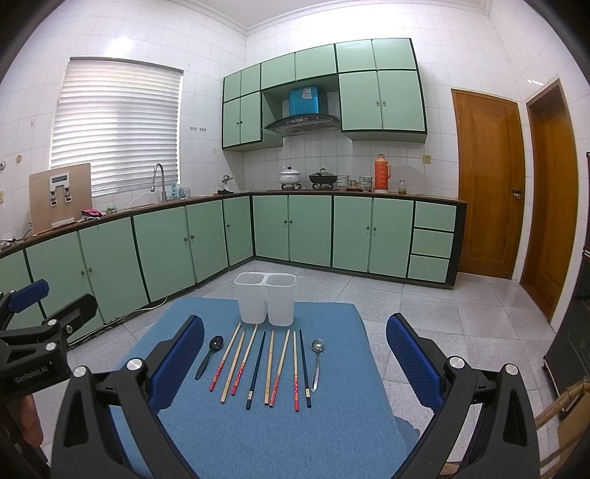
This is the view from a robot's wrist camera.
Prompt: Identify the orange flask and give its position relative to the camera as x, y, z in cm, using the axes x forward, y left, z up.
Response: (175.6, -74.8, 72.1)

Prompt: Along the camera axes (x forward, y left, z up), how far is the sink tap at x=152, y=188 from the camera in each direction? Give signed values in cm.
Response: (158.4, 120.0, 52.2)

